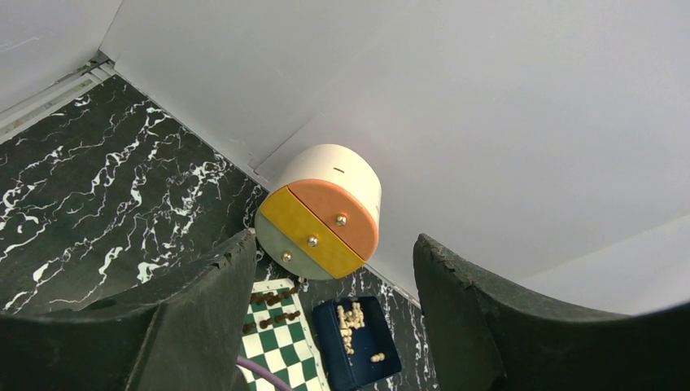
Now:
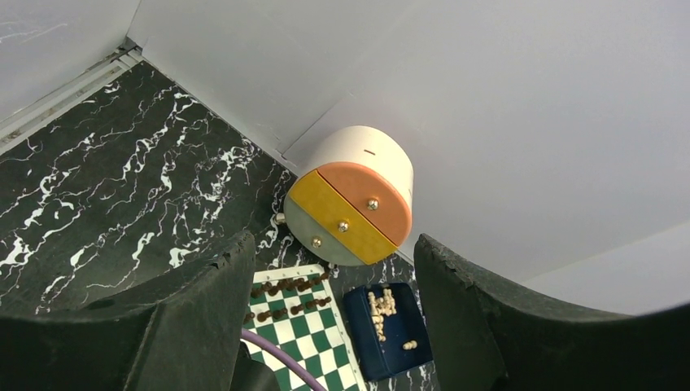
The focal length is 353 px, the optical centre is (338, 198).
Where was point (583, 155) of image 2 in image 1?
[537, 176]
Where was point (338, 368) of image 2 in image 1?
[305, 381]
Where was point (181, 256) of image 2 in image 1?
[150, 270]
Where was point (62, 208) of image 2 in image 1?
[26, 222]
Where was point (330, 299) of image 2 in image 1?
[299, 313]
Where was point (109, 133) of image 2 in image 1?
[78, 147]
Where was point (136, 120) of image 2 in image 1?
[106, 134]
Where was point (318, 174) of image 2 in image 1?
[289, 191]
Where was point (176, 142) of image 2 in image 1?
[148, 157]
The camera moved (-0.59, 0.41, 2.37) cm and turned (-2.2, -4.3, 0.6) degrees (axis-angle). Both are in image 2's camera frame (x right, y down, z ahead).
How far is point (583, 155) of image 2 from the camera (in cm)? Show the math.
Same point in image 1: (537, 176)
Lens distortion: small
With the camera's turn undone = (537, 176) rotated by (2.2, 4.3, -0.6) degrees = (574, 159)
Disparity in x = 574 - 583 = -9 px, too small to triangulate
Depth by eye ~ 75.2 cm
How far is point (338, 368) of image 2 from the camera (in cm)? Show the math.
Same point in image 1: (305, 381)
Lens distortion: small
With the camera's turn undone = (305, 381) rotated by (2.2, 4.3, -0.6) degrees = (334, 364)
Disparity in x = 334 - 338 = -4 px, too small to triangulate
Depth by eye ~ 64.9 cm
